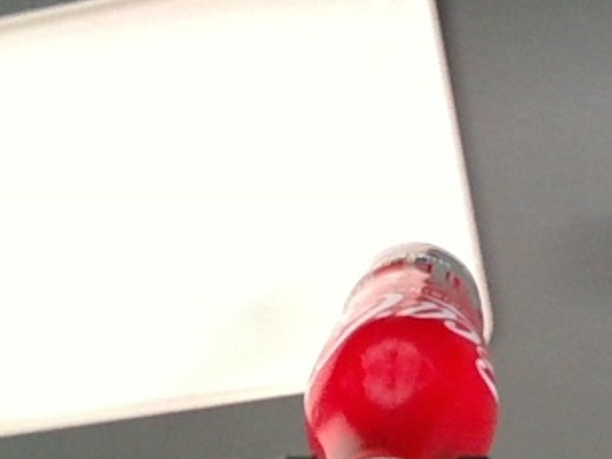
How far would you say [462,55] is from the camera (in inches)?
17.83

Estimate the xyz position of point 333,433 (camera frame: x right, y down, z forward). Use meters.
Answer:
(0.007, 0.046, 0.177)

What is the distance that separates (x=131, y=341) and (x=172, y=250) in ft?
0.23

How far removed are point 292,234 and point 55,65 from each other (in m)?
0.18

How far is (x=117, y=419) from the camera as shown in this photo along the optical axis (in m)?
0.55

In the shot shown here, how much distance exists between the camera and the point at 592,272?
0.46 m

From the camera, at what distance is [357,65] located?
46.5 cm

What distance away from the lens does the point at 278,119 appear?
48.2cm

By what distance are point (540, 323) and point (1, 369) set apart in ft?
1.19

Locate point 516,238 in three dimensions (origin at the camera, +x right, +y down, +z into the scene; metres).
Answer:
(0.131, 0.006, 0.468)

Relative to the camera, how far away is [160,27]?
48.6 centimetres

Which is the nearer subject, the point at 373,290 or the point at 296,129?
the point at 373,290

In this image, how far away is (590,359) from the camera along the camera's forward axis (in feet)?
1.56

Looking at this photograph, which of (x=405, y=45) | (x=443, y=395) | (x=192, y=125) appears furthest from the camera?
(x=192, y=125)

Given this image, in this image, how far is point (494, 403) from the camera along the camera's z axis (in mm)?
194

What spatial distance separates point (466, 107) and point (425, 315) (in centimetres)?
28.0

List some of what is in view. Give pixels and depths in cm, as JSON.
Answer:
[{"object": "bottle", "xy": [399, 417], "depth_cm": 17.5}, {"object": "tray", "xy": [135, 192], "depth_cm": 51.2}]
